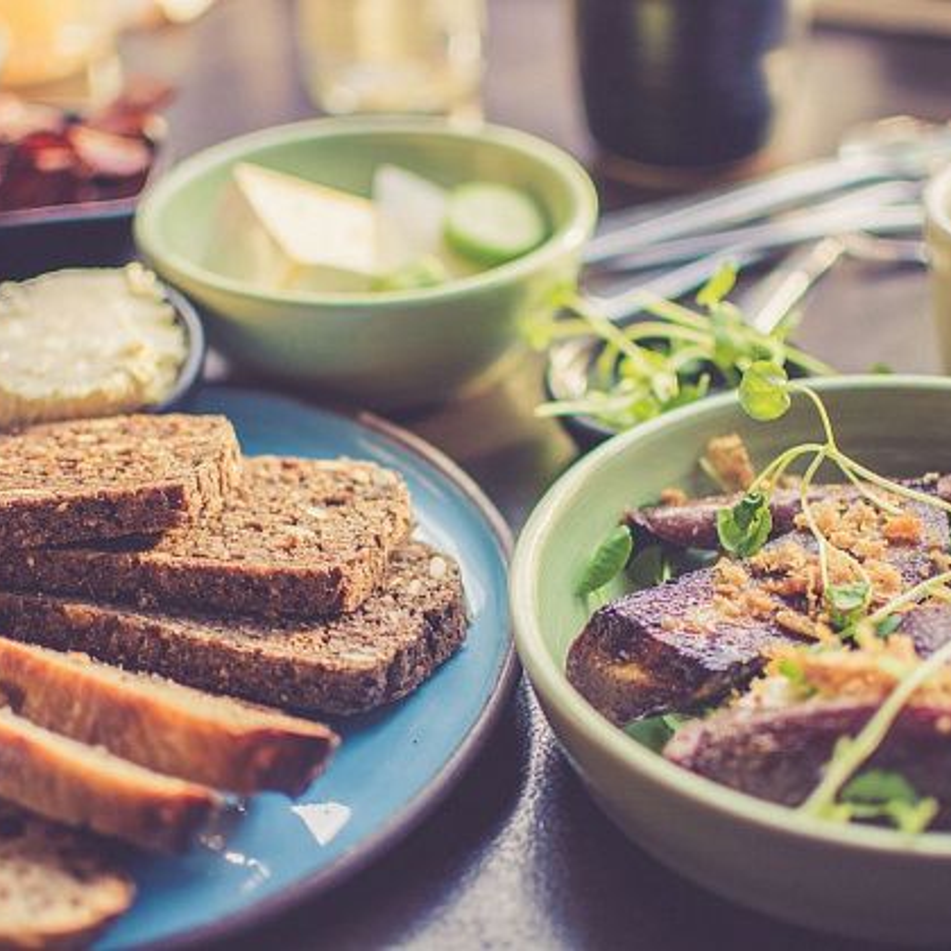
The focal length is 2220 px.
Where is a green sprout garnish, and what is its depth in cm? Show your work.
Pixel: (666, 354)
Edges: (535, 347), (829, 367)
Size in pixels = √((829 − 535)² + (367 − 347)²) = 295 px
True size ≈ 8.5 cm
Depth = focal length × true size / size in pixels = 2220 × 8.5 / 295 = 64.0 cm
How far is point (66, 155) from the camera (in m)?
0.741
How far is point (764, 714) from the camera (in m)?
0.497
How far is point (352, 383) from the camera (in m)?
0.677
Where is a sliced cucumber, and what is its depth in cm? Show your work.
Pixel: (492, 223)
Edges: (447, 216), (546, 232)
Size in pixels = √((546 − 447)² + (232 − 216)²) = 100 px
True size ≈ 3.3 cm
Depth = focal length × true size / size in pixels = 2220 × 3.3 / 100 = 73.3 cm
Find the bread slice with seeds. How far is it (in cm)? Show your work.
Pixel: (272, 648)
Edges: (14, 635), (463, 639)
Size in pixels = √((463 − 14)² + (639 − 635)²) = 449 px
True size ≈ 11.4 cm
Depth = focal length × true size / size in pixels = 2220 × 11.4 / 449 = 56.4 cm
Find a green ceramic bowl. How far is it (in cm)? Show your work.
Pixel: (372, 322)
Edges: (150, 263), (580, 245)
Size in pixels = √((580 − 150)² + (263 − 245)²) = 430 px
True size ≈ 13.2 cm
Depth = focal length × true size / size in pixels = 2220 × 13.2 / 430 = 68.1 cm
